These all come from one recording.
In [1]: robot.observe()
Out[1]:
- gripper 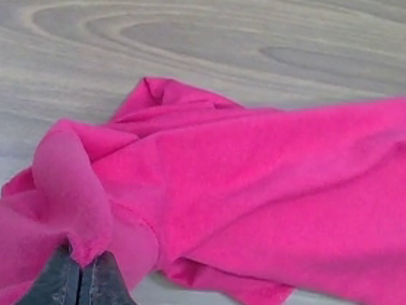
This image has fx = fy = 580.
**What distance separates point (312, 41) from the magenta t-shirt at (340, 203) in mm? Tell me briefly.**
My estimate is 116 mm.

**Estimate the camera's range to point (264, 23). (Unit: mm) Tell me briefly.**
Estimated at 404 mm.

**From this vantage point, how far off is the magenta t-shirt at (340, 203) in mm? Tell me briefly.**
I'd estimate 370 mm.

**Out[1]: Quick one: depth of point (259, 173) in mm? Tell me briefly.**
The depth is 340 mm.

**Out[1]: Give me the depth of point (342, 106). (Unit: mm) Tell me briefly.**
Estimated at 385 mm.

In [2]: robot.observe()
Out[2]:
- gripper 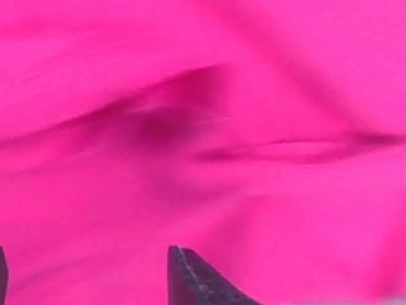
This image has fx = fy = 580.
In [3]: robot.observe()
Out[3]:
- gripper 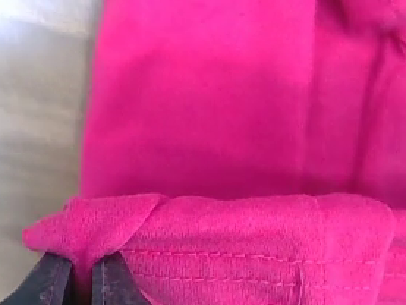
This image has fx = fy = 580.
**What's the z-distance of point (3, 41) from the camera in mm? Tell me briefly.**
The camera is 201 mm from point (3, 41).

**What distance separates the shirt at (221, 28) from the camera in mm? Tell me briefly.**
The depth is 216 mm.

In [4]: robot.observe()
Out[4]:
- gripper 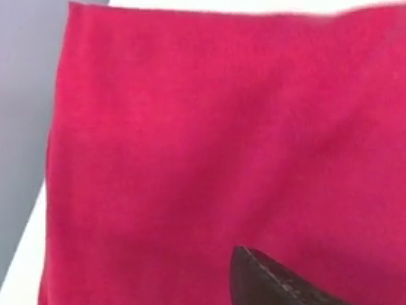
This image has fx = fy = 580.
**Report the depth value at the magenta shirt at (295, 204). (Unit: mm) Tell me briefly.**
I'd say 178 mm.

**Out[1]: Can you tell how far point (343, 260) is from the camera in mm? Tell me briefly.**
Its depth is about 363 mm.

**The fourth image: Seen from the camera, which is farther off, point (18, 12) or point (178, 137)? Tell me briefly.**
It would be point (18, 12).

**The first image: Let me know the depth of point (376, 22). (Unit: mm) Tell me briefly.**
Maybe 435 mm.

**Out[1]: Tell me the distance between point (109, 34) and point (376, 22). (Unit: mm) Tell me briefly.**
They're about 193 mm apart.

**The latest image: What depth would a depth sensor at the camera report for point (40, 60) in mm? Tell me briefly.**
Approximately 264 mm.

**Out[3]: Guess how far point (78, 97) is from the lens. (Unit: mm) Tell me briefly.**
Estimated at 212 mm.

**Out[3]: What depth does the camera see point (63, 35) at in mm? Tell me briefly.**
Close to 207 mm.

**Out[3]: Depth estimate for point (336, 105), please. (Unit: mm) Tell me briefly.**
237 mm.

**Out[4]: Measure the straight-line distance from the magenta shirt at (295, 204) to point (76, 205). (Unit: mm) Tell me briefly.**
Roughly 79 mm in a straight line.

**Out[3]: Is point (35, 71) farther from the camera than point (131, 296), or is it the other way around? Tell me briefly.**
Looks like point (35, 71).

